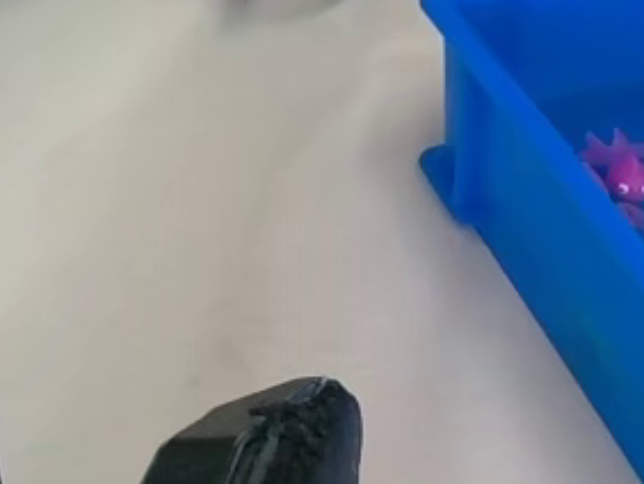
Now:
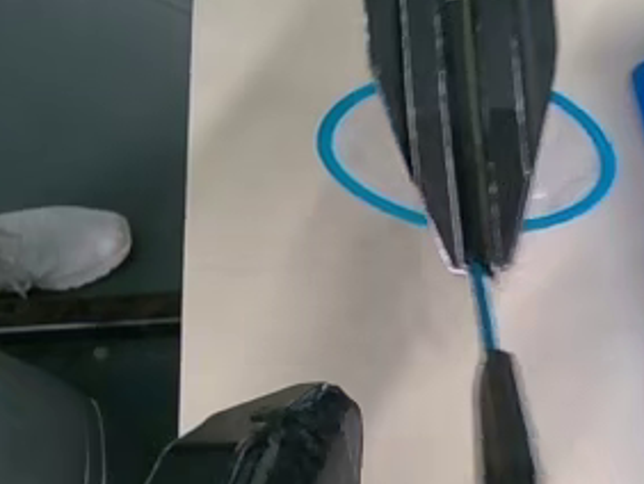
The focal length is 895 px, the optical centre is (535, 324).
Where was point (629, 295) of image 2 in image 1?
[476, 364]
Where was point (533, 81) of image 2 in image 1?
moved
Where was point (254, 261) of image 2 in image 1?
[79, 431]
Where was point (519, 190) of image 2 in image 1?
moved
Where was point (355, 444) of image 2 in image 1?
on the gripper
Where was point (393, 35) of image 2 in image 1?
moved
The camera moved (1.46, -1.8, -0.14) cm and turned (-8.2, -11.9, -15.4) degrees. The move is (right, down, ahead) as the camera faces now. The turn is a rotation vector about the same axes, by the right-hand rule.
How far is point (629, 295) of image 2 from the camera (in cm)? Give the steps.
In image 1: (476, 364)
Lens distortion: small
Without the rotation = (476, 364) rotated by (8.2, 11.9, 15.4) degrees = (670, 244)
Shift in y = 244 − 295 = -51 px
Pixels from centre = 244 − 324 = -80 px
Depth = (focal length × move down − pixels from centre × move ahead) / shift = (895 × (-1.8) − (-80) × (-0.14)) / (-51) = (-1611 − 11.2) / (-51) = -1622.2 / (-51) = 31.8 cm
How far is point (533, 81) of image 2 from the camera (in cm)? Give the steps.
In image 1: it moved, so can't triangulate
Depth ≈ 16.0 cm
